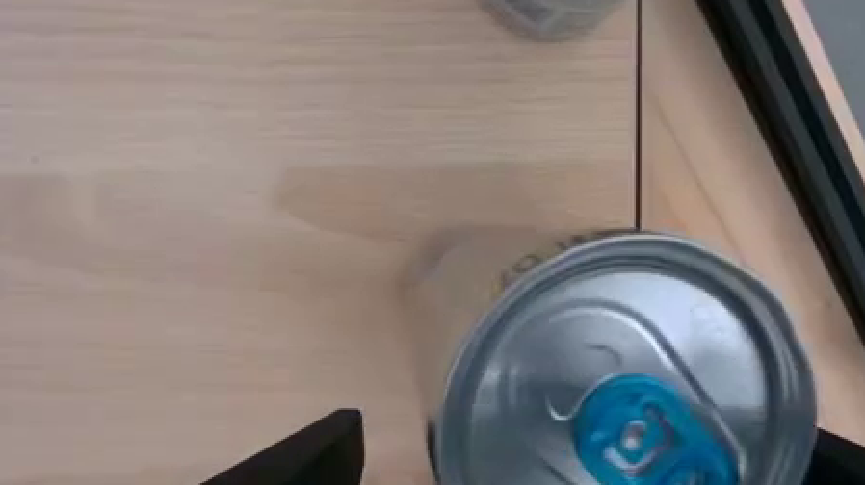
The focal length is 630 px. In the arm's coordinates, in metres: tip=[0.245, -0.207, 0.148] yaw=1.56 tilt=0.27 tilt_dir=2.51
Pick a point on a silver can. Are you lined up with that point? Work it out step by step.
Silver can: pixel (617, 378)
Where the gripper would land: (559, 428)
Offset right in the picture ≈ 0.002 m
Offset up in the picture ≈ 0.014 m
Picture right, in the arm's axes = (cos(yaw), sin(yaw)) = (cos(1.56), sin(1.56)) = (0.011, 1.000)
Picture up, in the arm's axes = (-sin(yaw), cos(yaw)) = (-1.000, 0.011)
Move = offset right · picture right + offset up · picture up = 0.002 · (0.011, 1.000) + 0.014 · (-1.000, 0.011) = (-0.014, 0.002) m
New position = tip + move = (0.245, -0.207) + (-0.014, 0.002) = (0.231, -0.205) m
Length of the move = √((-0.014)² + 0.002²) = 0.014 m
Lined up (within 0.02 m)? 0.014 < 0.02, so yes
